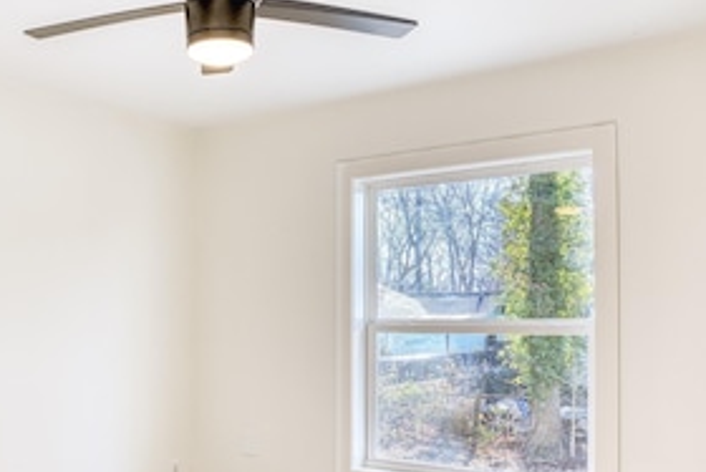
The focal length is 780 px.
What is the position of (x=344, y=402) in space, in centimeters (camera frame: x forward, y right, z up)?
(416, -6, -89)

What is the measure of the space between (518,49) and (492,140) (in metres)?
0.44

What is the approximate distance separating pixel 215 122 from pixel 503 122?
5.53 ft

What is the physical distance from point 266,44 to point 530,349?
1.84 meters

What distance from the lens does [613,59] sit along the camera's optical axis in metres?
3.69

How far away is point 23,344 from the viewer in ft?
11.6

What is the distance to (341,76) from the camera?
3.88m

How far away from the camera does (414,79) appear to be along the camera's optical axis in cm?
399

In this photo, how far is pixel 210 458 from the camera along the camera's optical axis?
452cm

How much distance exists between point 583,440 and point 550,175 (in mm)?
1208

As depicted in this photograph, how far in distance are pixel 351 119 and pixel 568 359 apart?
162cm

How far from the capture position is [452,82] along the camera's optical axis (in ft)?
13.2

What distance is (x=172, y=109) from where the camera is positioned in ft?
14.1

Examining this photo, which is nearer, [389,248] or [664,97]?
[664,97]

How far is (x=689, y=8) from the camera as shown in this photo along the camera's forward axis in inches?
130

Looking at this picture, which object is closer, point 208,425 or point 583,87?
point 583,87

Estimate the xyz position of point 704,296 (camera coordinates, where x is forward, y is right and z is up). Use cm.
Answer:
(342, 134, -26)

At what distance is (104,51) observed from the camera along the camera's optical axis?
330cm

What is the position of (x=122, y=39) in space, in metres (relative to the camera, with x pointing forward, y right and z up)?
(3.17, -0.96, 0.81)

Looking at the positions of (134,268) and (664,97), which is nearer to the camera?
(664,97)

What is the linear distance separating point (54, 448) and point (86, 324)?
670 millimetres
